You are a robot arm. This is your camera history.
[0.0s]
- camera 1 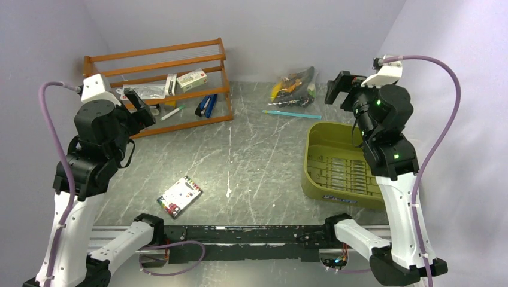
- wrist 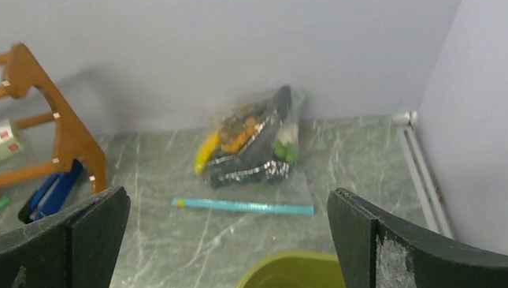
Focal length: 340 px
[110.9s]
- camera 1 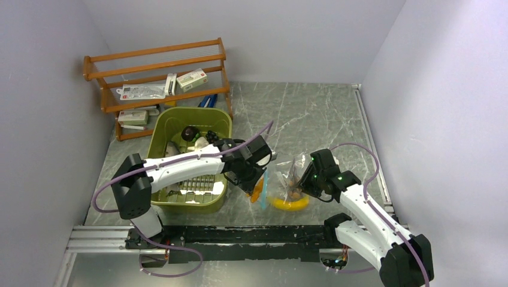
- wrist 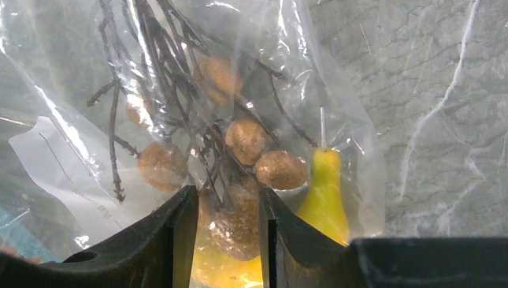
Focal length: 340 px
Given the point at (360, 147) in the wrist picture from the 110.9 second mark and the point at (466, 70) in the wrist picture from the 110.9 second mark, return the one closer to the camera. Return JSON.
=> {"answer": "point at (466, 70) in the wrist picture from the 110.9 second mark"}
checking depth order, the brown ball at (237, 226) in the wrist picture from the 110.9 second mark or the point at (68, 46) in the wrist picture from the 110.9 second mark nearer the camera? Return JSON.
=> {"answer": "brown ball at (237, 226) in the wrist picture from the 110.9 second mark"}
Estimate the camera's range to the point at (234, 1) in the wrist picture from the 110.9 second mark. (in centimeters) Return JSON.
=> {"answer_cm": 15.2}
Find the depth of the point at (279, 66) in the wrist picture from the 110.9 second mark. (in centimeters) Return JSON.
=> {"answer_cm": 16.0}
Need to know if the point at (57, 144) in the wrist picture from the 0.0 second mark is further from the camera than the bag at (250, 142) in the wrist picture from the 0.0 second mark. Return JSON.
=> {"answer": false}
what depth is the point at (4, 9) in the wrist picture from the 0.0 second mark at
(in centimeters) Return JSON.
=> {"answer_cm": 57.2}
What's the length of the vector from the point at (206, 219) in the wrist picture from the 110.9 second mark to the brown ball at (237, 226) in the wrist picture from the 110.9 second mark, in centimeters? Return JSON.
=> {"answer_cm": 1.5}
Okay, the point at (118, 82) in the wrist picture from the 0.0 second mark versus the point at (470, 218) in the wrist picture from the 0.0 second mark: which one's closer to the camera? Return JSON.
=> {"answer": "point at (470, 218) in the wrist picture from the 0.0 second mark"}
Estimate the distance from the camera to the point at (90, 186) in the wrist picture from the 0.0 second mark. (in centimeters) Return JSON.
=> {"answer_cm": 70.1}
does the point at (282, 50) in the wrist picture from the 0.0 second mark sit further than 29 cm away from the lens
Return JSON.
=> {"answer": true}
